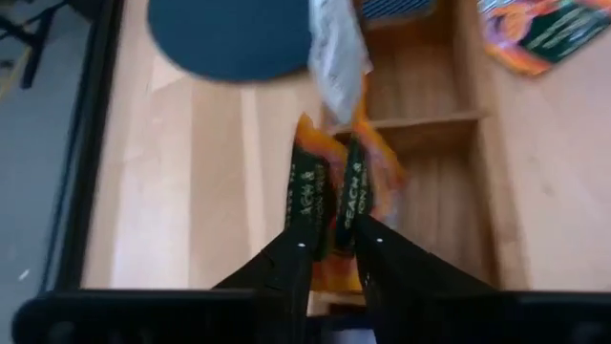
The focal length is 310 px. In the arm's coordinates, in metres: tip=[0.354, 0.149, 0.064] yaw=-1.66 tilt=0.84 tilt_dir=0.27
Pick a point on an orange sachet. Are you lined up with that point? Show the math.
Orange sachet: pixel (332, 192)
Where the gripper would land if lowered vertically: (336, 228)
Offset right in the picture ≈ -0.001 m
Offset up in the picture ≈ 0.014 m
Picture right, in the arm's axes = (cos(yaw), sin(yaw)) = (cos(-1.66), sin(-1.66)) = (-0.089, -0.996)
Picture up, in the arm's axes = (-sin(yaw), cos(yaw)) = (0.996, -0.089)
Move = offset right × picture right + offset up × picture up = -0.001 × (-0.089, -0.996) + 0.014 × (0.996, -0.089) = (0.014, 0.000) m
New position = tip + move = (0.354, 0.149) + (0.014, 0.000) = (0.368, 0.149) m
Length of the move = √(0.014² + 0.000²) = 0.014 m
Lined up (within 0.02 m)? 0.014 < 0.02, so yes
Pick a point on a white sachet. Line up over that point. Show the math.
White sachet: pixel (336, 53)
Where the gripper would land if lowered vertically: (336, 228)
Offset right in the picture ≈ 0.002 m
Offset up in the picture ≈ 0.085 m
Picture right, in the arm's axes = (cos(yaw), sin(yaw)) = (cos(-1.66), sin(-1.66)) = (-0.089, -0.996)
Picture up, in the arm's axes = (-sin(yaw), cos(yaw)) = (0.996, -0.089)
Move = offset right × picture right + offset up × picture up = 0.002 × (-0.089, -0.996) + 0.085 × (0.996, -0.089) = (0.084, -0.010) m
New position = tip + move = (0.354, 0.149) + (0.084, -0.010) = (0.438, 0.139) m
Length of the move = √(0.084² + (-0.010)²) = 0.085 m
Lined up to begin with (within 0.02 m)? 0.085 ≥ 0.02, so no
